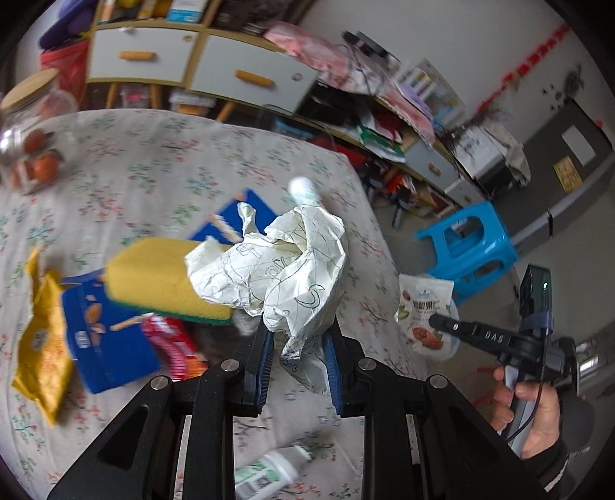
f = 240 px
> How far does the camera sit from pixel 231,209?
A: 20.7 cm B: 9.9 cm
A
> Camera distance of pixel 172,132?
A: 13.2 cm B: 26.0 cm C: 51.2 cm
B
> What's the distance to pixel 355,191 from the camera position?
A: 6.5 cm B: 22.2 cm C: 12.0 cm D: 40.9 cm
D
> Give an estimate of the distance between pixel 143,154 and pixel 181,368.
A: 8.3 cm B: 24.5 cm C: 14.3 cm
B
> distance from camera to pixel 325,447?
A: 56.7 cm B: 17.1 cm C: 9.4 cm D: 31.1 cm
B
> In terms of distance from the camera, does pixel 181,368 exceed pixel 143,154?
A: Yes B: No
B
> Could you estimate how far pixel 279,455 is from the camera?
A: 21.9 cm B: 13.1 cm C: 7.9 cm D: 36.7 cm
B
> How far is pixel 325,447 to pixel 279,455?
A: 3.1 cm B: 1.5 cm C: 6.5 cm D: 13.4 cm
C
